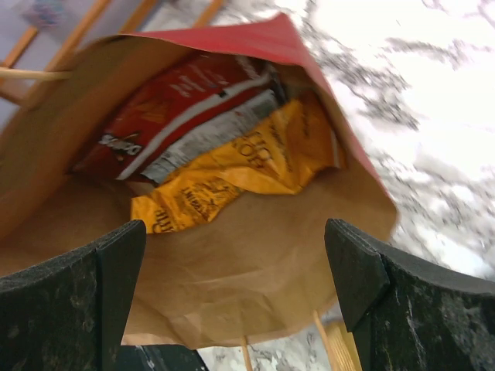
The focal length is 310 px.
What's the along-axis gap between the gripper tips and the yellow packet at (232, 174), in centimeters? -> 15.1 cm
